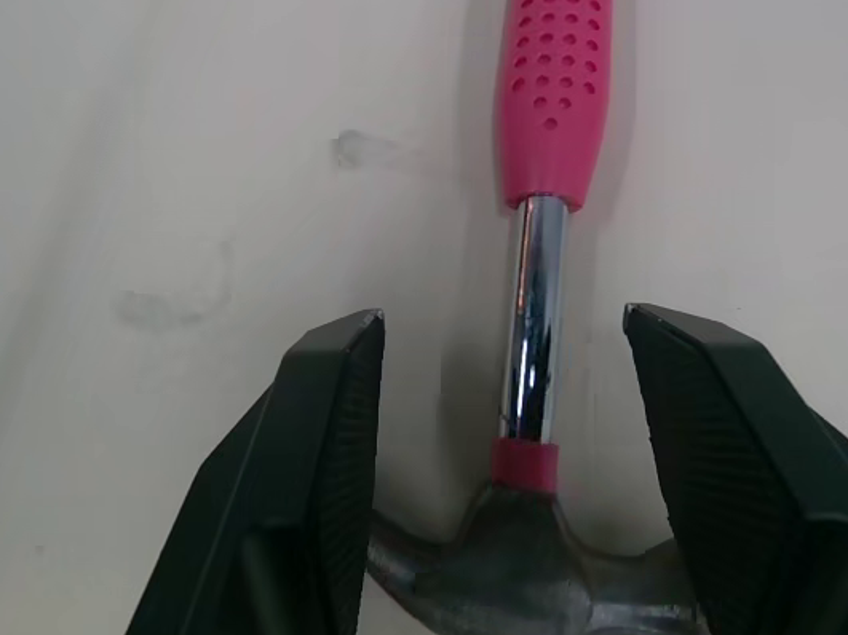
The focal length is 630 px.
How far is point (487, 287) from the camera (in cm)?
13.0
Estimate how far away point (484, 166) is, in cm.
14.1
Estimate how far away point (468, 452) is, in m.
0.118
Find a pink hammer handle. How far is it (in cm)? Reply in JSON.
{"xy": [556, 67], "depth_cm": 12.2}
